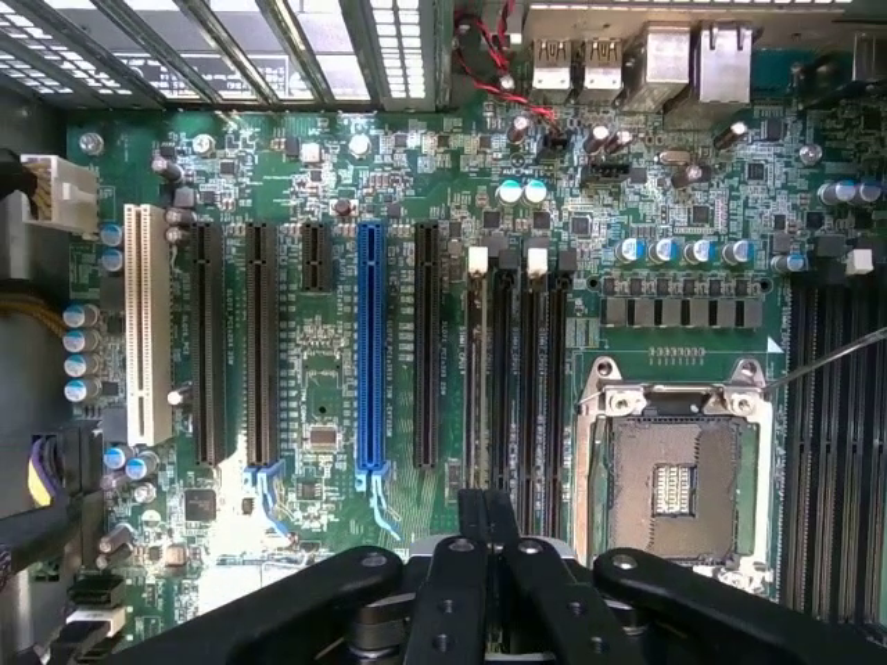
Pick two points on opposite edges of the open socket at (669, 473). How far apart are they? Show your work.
Real size: about 7.7 cm
Endpoints: (573, 472), (769, 476)
Size in pixels = sqrt((769 - 573)^2 + (476 - 472)^2) = 196 px
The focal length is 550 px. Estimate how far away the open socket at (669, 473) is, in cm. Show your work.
Depth = focal length * real size / size in pixels = 550 * 7.7 / 196 = 21.6 cm
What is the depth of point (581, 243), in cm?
20.6
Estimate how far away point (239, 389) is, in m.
0.207
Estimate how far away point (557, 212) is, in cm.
20.6
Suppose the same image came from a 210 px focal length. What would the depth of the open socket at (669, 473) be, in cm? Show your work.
Depth = focal length * real size / size in pixels = 210 * 7.7 / 196 = 8.2 cm
